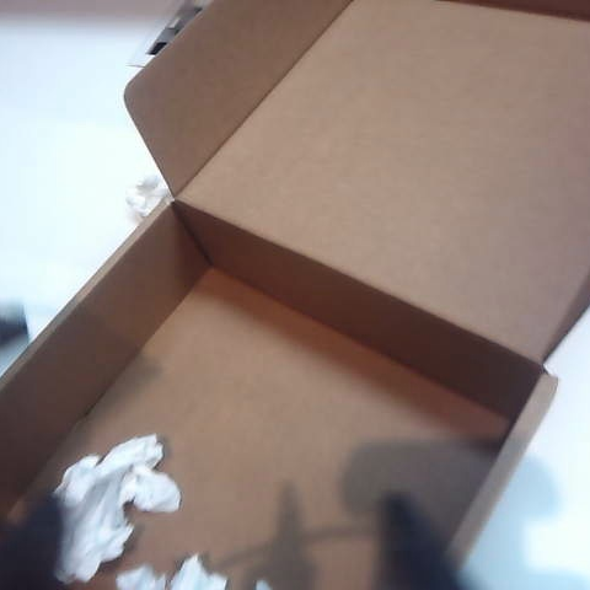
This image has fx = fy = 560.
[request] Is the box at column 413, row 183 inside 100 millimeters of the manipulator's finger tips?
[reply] no
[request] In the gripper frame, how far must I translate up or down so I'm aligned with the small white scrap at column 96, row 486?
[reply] down 127 millimeters
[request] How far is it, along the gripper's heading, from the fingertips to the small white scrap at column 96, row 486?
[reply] roughly 109 millimeters
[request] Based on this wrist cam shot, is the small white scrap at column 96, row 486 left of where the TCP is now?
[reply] yes
